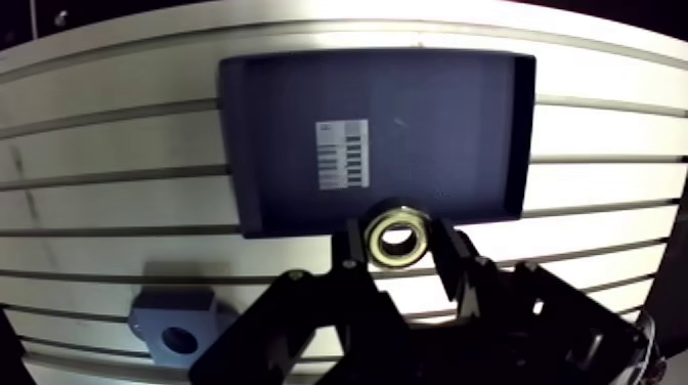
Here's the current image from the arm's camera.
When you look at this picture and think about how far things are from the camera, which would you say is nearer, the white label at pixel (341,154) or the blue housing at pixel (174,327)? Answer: white label
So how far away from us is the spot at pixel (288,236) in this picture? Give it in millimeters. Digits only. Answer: 274
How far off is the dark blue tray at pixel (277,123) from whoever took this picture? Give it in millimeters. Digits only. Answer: 266
